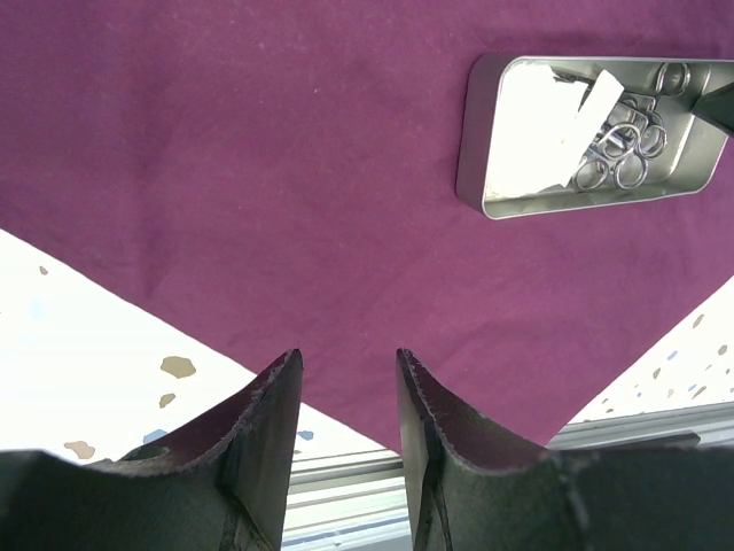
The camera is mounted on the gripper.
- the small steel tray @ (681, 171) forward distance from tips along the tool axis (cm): 20.8
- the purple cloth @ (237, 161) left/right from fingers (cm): left: 5.9
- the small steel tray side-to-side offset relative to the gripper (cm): right: 24.8
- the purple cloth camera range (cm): 22.2
